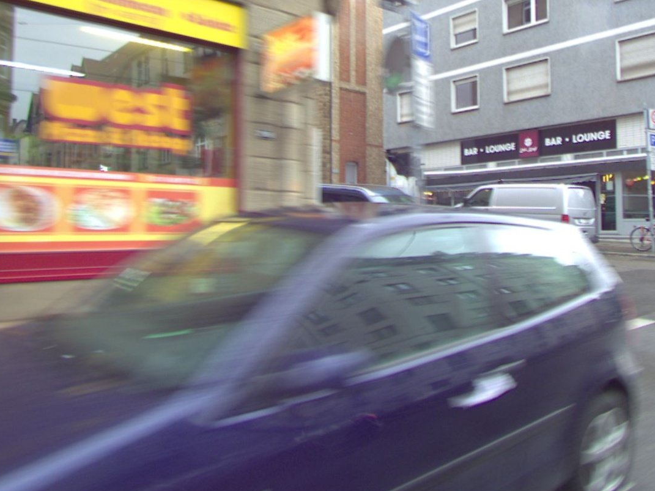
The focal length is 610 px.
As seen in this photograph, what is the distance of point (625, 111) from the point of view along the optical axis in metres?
20.4

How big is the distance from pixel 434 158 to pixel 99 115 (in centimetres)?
2232

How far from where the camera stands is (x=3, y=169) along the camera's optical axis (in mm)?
5703

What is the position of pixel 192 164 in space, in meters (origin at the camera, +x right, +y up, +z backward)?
(-1.56, 0.90, -6.99)

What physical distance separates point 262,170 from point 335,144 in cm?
2688

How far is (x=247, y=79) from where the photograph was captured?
23.4ft

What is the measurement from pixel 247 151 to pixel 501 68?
19533 millimetres

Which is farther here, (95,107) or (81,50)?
(81,50)

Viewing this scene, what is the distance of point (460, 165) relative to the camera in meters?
26.1

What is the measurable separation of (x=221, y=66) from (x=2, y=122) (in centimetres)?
256

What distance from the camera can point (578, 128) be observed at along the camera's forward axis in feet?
71.6

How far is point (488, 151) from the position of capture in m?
24.9

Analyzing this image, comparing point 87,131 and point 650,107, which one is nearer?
point 87,131

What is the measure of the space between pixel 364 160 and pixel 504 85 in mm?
12302

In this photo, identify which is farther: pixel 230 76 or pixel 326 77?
pixel 230 76

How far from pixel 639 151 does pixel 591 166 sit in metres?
1.68

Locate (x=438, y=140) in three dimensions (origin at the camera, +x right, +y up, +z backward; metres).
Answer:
(4.99, 4.55, -26.98)

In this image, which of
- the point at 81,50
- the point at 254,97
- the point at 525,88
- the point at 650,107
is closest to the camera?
the point at 254,97

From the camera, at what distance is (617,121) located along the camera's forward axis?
2072 centimetres

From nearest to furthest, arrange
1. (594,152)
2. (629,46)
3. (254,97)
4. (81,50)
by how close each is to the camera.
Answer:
(254,97) < (81,50) < (629,46) < (594,152)

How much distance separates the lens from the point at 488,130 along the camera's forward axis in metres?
24.6

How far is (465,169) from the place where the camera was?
2536 centimetres

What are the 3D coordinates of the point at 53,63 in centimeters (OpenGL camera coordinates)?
(-481, 307, -1051)
